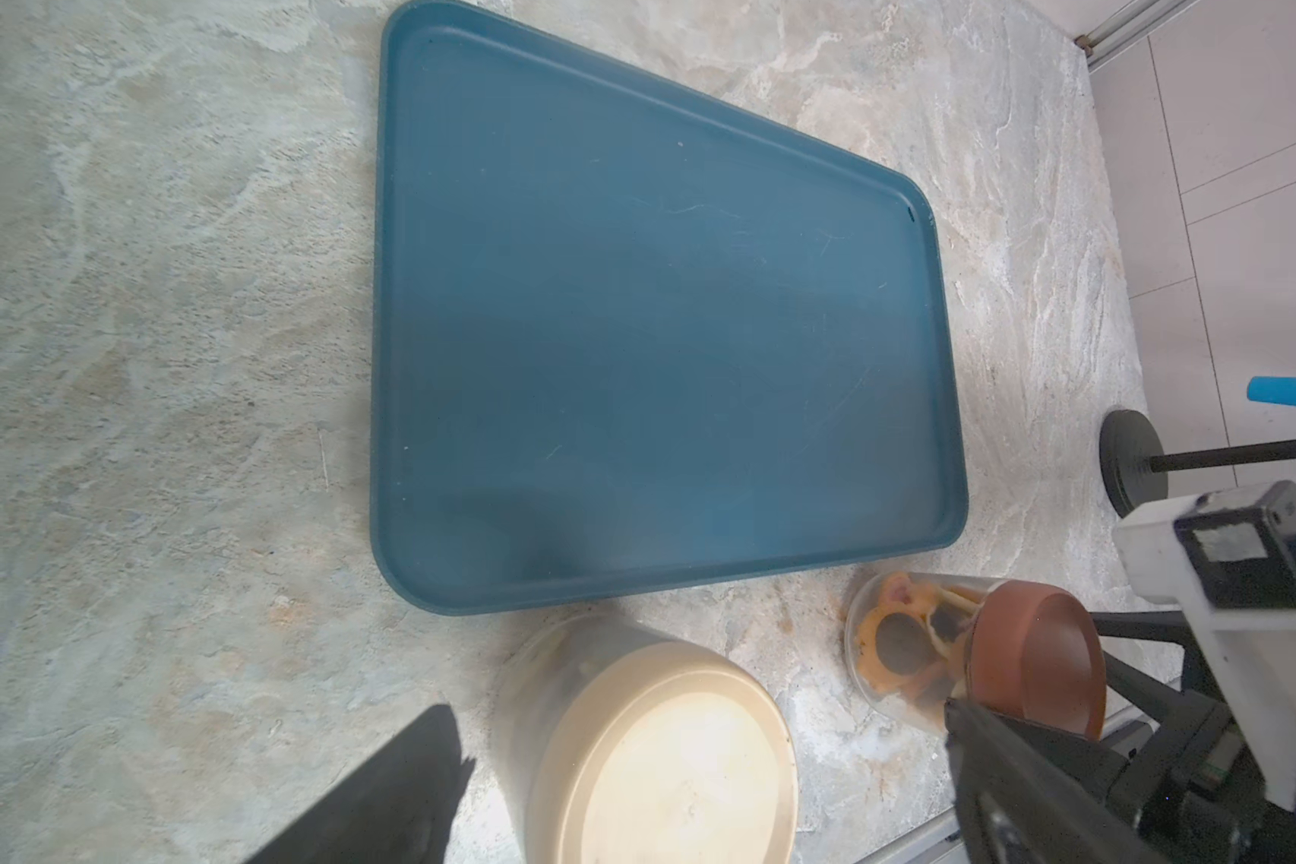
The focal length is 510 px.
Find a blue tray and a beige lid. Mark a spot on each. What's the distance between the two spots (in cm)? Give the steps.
Blue tray: pixel (665, 394), depth ≈ 27.1 cm
Beige lid: pixel (665, 776), depth ≈ 13.8 cm
Difference in the image plane ≈ 10.6 cm
Depth difference = 27.1 - 13.8 = 13.3 cm
Distance = √(difference in the image plane² + depth difference²) = √(10.6² + 13.3²) = 17.0 cm
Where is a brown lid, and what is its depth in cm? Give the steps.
Pixel: (1035, 656)
Edges: (1025, 719), (1063, 589)
Size in the image = √((1063 - 1025)² + (719 - 589)²) = 135 px
Real size ≈ 6.4 cm
Depth = focal length × real size / size in the image = 510 × 6.4 / 135 = 24.2 cm
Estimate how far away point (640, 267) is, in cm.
27.4
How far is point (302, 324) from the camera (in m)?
0.20
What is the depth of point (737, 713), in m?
0.15
